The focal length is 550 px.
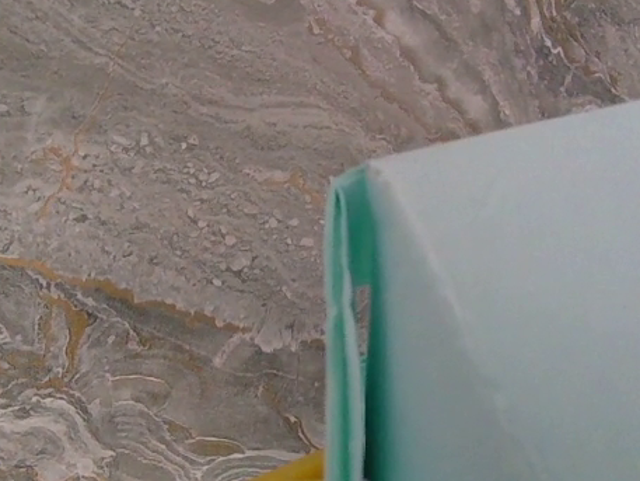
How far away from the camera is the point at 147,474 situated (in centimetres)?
15.8

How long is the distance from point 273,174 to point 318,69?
0.132 ft

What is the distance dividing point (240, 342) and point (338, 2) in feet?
0.393

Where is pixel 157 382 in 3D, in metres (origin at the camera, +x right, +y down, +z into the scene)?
(-0.047, 0.041, 0.161)

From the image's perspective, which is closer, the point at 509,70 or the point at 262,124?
the point at 262,124

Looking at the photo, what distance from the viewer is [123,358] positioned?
0.522ft

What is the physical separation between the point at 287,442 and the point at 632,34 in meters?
0.229

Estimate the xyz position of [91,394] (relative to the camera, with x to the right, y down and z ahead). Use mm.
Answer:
(-63, 43, 156)

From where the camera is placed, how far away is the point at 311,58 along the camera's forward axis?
0.188 meters

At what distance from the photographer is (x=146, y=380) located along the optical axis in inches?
6.32

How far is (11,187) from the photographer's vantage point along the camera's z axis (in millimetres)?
155

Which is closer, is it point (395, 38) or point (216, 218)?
point (216, 218)

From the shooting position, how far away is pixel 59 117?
6.35 inches

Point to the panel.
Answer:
(584, 355)

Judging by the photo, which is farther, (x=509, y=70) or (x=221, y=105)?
(x=509, y=70)

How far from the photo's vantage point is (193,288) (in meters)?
0.168

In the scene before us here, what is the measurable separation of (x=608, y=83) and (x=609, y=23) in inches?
1.10

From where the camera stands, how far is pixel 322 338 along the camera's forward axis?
17.8cm
